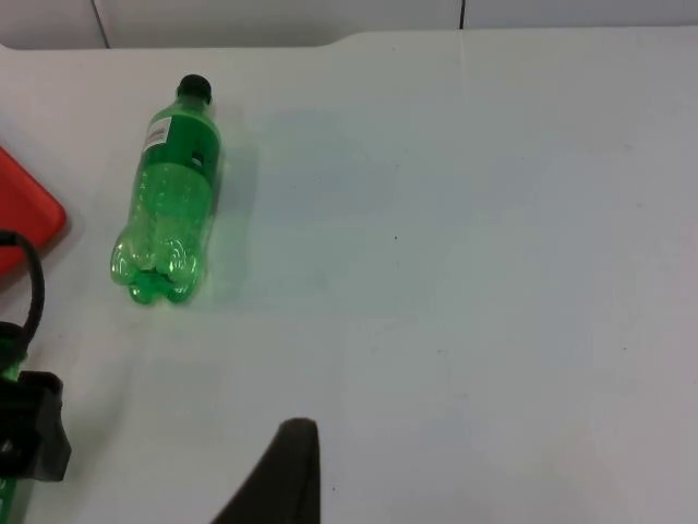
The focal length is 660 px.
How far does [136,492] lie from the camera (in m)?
0.40

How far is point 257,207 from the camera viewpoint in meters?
0.56

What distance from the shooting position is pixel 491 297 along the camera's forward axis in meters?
0.49

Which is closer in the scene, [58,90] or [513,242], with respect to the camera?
[513,242]

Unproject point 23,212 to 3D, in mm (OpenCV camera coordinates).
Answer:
(-268, -57, 555)

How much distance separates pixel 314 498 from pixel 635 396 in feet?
1.28

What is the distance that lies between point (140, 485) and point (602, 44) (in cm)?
60.6

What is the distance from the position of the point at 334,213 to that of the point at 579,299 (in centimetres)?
20.3

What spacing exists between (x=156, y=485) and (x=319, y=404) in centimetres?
11.0

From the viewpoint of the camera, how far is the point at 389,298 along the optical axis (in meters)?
0.49

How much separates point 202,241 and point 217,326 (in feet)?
0.23

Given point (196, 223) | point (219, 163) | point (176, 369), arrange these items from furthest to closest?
point (219, 163) > point (196, 223) > point (176, 369)

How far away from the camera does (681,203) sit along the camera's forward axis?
541 millimetres

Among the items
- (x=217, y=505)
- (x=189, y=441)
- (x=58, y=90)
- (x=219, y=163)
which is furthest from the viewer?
(x=58, y=90)

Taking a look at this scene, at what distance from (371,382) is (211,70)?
40.7cm

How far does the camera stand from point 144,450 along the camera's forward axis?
421 millimetres

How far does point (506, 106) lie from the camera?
2.071 feet

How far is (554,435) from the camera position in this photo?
1.369 ft

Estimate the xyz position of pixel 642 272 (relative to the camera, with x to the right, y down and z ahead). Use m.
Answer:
(0.219, -0.006, 0.497)

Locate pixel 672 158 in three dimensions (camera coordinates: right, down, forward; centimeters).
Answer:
(27.8, -10.5, 57.5)

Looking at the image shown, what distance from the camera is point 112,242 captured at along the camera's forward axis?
0.54 meters

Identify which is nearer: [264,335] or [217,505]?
[217,505]

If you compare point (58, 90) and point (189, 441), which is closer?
point (189, 441)
